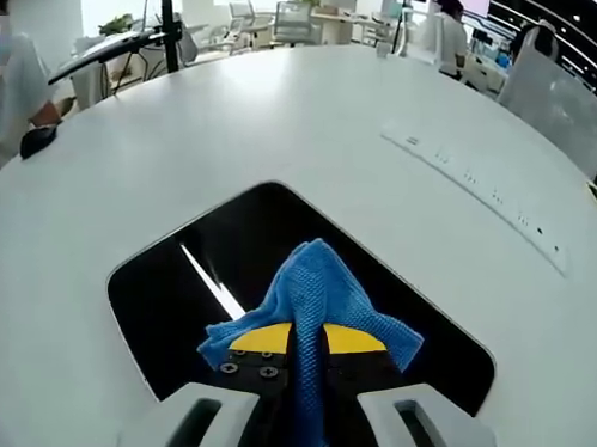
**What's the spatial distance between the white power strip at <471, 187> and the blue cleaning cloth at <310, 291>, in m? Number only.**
0.240

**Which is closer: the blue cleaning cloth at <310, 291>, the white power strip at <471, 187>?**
blue cleaning cloth

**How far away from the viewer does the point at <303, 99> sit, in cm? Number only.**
34.4

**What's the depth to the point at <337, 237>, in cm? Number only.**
18.0

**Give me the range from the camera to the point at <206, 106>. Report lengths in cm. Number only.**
31.8

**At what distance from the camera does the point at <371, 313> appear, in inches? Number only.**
4.6

